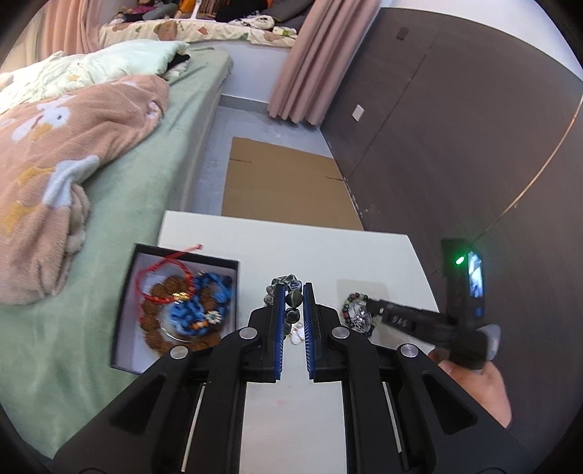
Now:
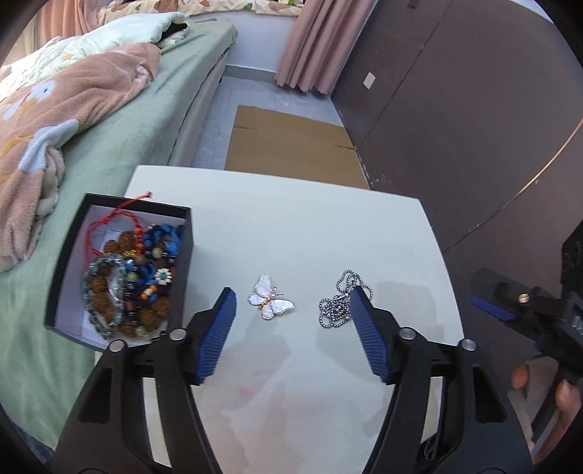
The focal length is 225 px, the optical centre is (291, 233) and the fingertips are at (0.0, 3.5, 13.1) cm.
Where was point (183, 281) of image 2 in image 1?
[233, 323]
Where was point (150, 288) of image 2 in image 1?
[200, 322]
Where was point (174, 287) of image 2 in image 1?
[225, 327]
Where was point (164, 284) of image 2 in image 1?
[214, 323]
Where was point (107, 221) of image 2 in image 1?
[155, 269]
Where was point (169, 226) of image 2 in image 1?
[217, 274]
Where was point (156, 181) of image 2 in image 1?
[186, 227]
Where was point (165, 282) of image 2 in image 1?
[215, 321]
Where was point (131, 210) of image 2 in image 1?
[180, 259]
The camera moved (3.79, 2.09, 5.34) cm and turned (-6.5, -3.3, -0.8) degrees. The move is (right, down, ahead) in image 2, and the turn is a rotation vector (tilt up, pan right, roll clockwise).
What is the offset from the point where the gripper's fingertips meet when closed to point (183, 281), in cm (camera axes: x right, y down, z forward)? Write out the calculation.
Match in image 1: (233, 323)
Lens distortion: too large to triangulate
Depth ≈ 15.9 cm
Right of the camera ≈ -8.5 cm
Down from the camera ≈ 3.7 cm
From the fingertips = (right, down, depth) - fingertips = (-8.5, 3.7, 15.9) - (0.0, 3.5, 13.1) = (-8.5, 0.2, 2.8) cm
Between the fingers? no
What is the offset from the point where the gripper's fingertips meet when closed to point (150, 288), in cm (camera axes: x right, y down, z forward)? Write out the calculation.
Match in image 1: (200, 322)
Lens distortion: too large to triangulate
Depth ≈ 14.5 cm
Right of the camera ≈ -10.9 cm
Down from the camera ≈ 4.2 cm
From the fingertips = (right, down, depth) - fingertips = (-10.9, 4.2, 14.5) - (0.0, 3.5, 13.1) = (-10.9, 0.7, 1.4) cm
Between the fingers? no
